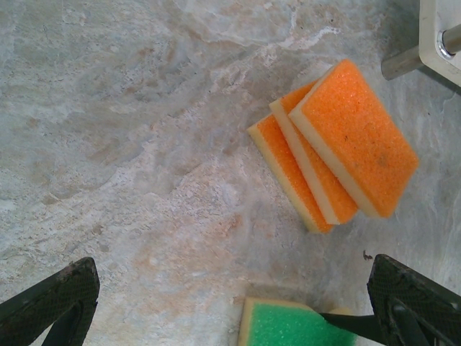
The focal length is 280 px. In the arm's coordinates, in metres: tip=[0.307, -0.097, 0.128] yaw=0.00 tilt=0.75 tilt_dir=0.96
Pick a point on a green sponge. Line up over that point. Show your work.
Green sponge: pixel (288, 324)
Spot straight below the gripper: (152, 238)
Error right in the picture: about 0.105 m
Error up in the picture: about -0.072 m
Picture right, in the arm's axes = (cos(yaw), sin(yaw)) = (cos(0.00), sin(0.00)) = (1.000, 0.000)
Picture up, in the arm's axes = (-sin(yaw), cos(yaw)) = (0.000, 1.000)
Move = error right * picture right + error up * picture up = 0.105 * (1.000, 0.000) + (-0.072) * (0.000, 1.000) = (0.105, -0.072) m
New position = tip + move = (0.307, -0.097) + (0.105, -0.072) = (0.412, -0.169) m
Length of the move = sqrt(0.105^2 + (-0.072)^2) = 0.127 m
Already lined up (within 0.02 m)? 0.127 >= 0.02, so no
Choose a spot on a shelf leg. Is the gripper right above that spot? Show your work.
Shelf leg: pixel (403, 63)
Spot straight below the gripper: (152, 238)
Error right in the picture: about 0.270 m
Error up in the picture: about 0.182 m
Picture right, in the arm's axes = (cos(yaw), sin(yaw)) = (cos(0.00), sin(0.00)) = (1.000, 0.000)
Picture up, in the arm's axes = (-sin(yaw), cos(yaw)) = (0.000, 1.000)
Move = error right * picture right + error up * picture up = 0.270 * (1.000, 0.000) + 0.182 * (0.000, 1.000) = (0.270, 0.182) m
New position = tip + move = (0.307, -0.097) + (0.270, 0.182) = (0.577, 0.085) m
Length of the move = sqrt(0.270^2 + 0.182^2) = 0.326 m
Lined up (within 0.02 m)? 0.326 >= 0.02, so no
